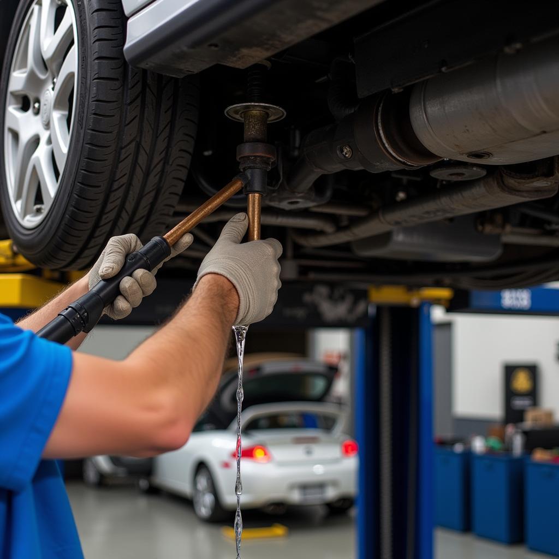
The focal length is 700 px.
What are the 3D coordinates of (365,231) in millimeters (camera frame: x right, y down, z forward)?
(276, -155, 2240)

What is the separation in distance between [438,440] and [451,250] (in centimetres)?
571

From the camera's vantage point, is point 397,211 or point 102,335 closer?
point 397,211

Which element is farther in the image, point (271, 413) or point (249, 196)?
point (271, 413)

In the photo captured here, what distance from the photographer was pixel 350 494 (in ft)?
23.6

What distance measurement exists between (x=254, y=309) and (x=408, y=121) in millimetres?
495

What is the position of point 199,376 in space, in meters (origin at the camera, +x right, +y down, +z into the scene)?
(-0.12, 0.15, 1.08)

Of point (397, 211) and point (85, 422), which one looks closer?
point (85, 422)

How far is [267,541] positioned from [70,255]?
5246mm

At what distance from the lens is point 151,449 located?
1038mm

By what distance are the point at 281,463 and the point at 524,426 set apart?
269cm

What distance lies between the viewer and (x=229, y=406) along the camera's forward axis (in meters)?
7.31

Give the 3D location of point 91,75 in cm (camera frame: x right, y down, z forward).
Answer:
(-39, -43, 146)

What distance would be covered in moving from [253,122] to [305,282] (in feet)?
7.03

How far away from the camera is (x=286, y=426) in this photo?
7.94 metres

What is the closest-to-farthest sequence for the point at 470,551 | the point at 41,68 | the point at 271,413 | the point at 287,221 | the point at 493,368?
the point at 41,68 → the point at 287,221 → the point at 470,551 → the point at 271,413 → the point at 493,368

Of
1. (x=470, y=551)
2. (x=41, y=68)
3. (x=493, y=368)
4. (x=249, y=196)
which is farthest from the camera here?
(x=493, y=368)

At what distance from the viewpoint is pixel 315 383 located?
7652 mm

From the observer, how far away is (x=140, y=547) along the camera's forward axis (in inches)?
244

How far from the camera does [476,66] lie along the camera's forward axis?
120 centimetres

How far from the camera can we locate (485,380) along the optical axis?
385 inches

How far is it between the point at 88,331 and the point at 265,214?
806mm

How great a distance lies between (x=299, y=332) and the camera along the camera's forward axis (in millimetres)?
13727
